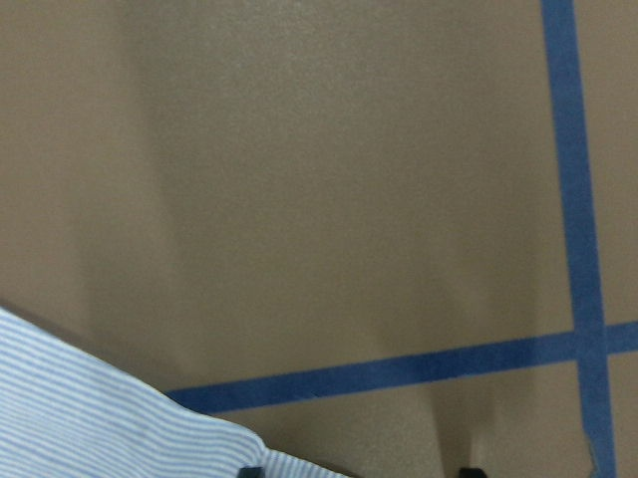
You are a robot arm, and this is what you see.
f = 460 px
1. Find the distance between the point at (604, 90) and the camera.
Roughly 14.3cm.
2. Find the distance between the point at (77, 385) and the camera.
Roughly 14.5cm.
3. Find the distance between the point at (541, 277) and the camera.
Roughly 14.8cm.
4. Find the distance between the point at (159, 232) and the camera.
Roughly 14.7cm.
